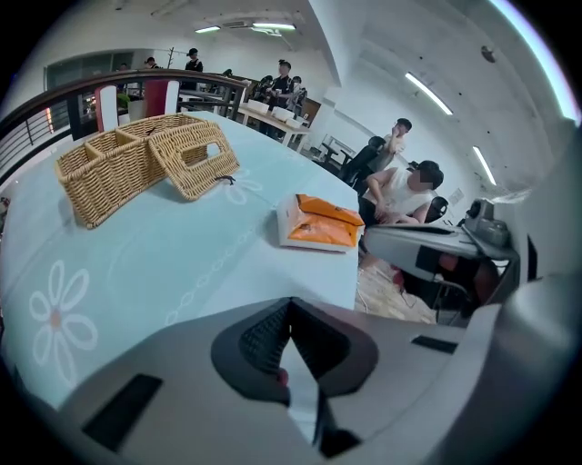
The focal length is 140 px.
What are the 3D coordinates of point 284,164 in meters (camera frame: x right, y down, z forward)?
(-0.023, -0.228, 0.440)

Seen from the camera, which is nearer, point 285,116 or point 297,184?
point 297,184

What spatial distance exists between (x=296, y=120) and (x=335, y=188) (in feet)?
4.708

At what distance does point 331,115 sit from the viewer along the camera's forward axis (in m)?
3.234

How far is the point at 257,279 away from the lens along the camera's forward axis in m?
0.174

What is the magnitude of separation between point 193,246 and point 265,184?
8.63 inches

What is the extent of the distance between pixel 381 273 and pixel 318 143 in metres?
3.833

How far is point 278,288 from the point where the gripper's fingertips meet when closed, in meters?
0.077

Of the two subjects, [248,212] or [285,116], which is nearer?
[248,212]

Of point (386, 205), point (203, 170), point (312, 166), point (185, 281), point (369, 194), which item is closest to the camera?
point (185, 281)

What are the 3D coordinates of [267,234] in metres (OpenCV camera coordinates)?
(-0.039, 0.005, 0.229)

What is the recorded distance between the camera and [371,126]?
9.807 ft

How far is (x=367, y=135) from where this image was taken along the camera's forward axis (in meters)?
3.133

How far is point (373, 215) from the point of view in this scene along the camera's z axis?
1.167m

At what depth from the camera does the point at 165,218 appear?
16.2 cm

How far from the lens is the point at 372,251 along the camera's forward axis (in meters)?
0.121

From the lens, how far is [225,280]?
156 millimetres

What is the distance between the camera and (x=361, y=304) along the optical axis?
1234 millimetres

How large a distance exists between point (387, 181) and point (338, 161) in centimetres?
300.4

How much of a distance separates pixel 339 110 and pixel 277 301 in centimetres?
488.5

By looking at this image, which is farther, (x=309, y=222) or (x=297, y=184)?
(x=297, y=184)

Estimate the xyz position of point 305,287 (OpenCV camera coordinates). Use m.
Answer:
(0.021, 0.083, 0.196)

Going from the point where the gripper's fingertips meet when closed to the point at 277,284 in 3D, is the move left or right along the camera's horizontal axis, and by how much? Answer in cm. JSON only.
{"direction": "left", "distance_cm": 2.6}

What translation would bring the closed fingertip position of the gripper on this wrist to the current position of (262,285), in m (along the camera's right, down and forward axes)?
(-0.045, 0.018, 0.062)

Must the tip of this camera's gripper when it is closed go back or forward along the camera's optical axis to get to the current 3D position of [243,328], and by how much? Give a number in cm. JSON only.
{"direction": "back", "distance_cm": 5.0}

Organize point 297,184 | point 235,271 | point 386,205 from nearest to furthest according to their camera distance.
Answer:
point 235,271 → point 297,184 → point 386,205

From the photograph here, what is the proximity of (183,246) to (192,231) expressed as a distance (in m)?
0.028
